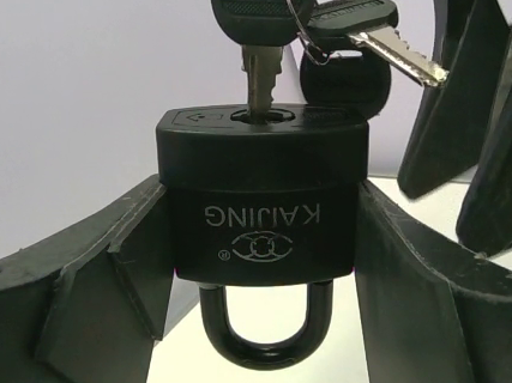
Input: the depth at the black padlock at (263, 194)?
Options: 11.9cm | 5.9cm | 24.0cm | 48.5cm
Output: 11.9cm
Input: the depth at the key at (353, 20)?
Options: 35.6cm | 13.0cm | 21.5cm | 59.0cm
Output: 13.0cm
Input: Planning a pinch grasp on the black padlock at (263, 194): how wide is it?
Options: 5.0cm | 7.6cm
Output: 5.0cm
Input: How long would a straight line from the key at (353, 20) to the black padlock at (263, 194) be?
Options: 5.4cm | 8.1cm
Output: 5.4cm
